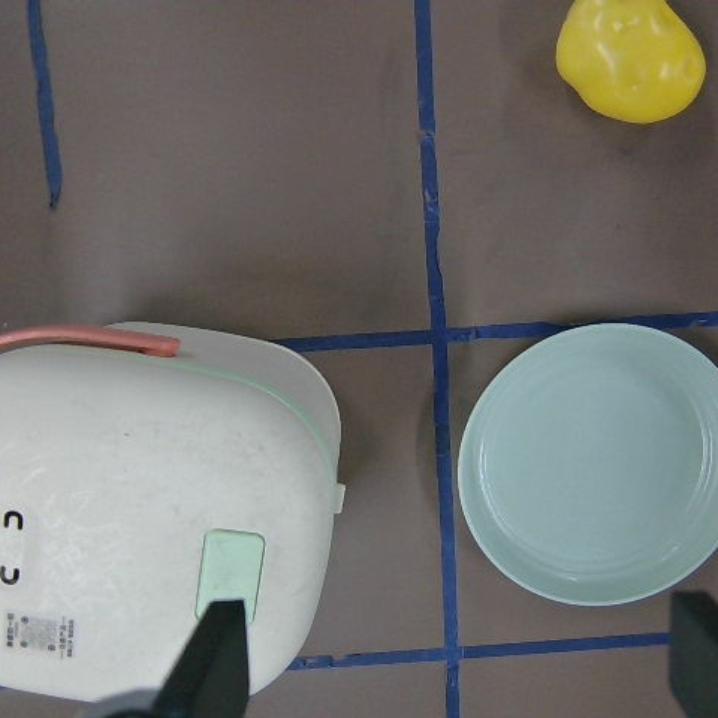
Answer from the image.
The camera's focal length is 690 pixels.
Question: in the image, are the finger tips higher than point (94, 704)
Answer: yes

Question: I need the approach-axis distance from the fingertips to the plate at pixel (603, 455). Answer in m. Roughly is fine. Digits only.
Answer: 0.32

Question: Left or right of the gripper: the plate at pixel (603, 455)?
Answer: right

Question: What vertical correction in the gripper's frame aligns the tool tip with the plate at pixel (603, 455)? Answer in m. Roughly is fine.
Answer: down 0.04

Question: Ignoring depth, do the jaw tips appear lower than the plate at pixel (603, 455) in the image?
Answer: yes

